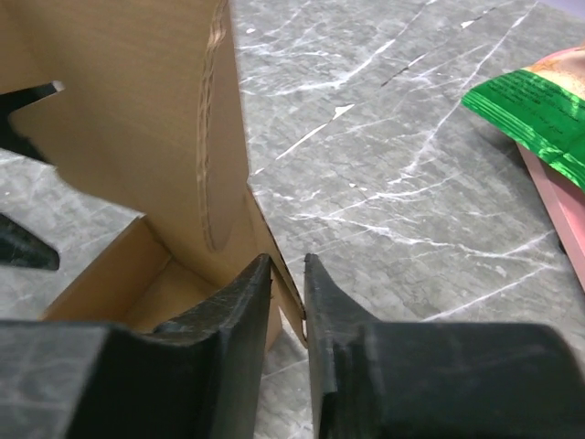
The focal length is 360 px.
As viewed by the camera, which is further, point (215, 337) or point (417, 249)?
point (417, 249)

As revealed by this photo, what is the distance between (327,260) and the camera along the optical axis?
0.279 m

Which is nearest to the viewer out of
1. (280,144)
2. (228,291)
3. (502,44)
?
(228,291)

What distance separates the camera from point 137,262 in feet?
0.831

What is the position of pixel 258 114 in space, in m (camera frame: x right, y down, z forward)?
(-0.042, -0.104, 0.363)

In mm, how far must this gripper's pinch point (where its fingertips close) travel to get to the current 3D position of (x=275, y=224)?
150

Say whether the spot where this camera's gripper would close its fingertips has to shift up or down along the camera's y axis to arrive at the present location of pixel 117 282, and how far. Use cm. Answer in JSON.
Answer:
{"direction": "down", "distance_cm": 2.6}

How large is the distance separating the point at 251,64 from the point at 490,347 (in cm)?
42.1

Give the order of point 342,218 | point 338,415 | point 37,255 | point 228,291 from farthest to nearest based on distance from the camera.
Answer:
1. point 342,218
2. point 37,255
3. point 228,291
4. point 338,415

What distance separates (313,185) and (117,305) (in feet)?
0.585

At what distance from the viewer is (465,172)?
30.8cm

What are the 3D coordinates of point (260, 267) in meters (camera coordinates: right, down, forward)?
(-0.014, 0.018, 0.127)

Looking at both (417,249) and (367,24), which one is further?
(367,24)

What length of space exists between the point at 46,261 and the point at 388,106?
30.8cm

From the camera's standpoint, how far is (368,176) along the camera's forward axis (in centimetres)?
31.4

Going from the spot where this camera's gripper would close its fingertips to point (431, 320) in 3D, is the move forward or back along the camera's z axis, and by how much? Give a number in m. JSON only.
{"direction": "forward", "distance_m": 0.101}

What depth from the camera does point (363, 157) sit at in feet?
1.068

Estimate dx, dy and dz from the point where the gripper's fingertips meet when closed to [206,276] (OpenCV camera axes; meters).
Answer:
(-0.064, 0.026, 0.119)

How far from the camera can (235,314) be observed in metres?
0.085

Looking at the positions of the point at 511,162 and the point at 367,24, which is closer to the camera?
the point at 511,162

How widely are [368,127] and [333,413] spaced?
0.309 meters

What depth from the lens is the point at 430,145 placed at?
0.326 meters

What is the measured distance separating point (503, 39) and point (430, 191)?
225 mm

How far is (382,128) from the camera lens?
0.341 m

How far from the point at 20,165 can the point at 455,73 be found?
17.83 inches

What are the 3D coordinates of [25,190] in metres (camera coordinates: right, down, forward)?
(-0.263, -0.026, 0.340)

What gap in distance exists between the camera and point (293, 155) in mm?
334
